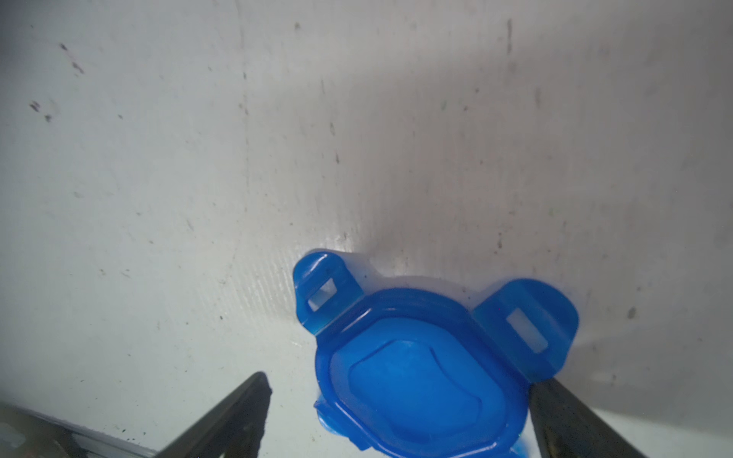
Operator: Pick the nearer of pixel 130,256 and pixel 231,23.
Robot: Should be pixel 231,23.
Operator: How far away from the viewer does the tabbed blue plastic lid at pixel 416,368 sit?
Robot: Somewhere near 0.092 meters.
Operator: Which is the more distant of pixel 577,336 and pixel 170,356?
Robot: Pixel 170,356 is deeper.
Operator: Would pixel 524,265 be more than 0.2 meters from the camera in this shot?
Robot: No.
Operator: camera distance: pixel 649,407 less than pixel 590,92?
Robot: No.
